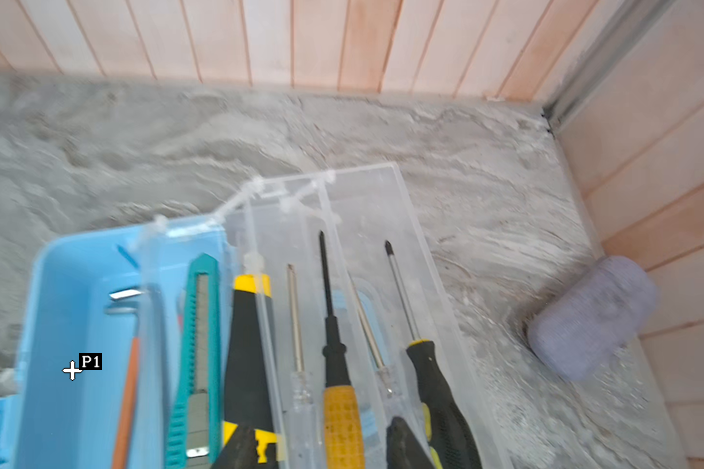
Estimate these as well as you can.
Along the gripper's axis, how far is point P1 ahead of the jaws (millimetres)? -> 159 mm
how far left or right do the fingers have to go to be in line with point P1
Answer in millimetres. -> left: 215 mm
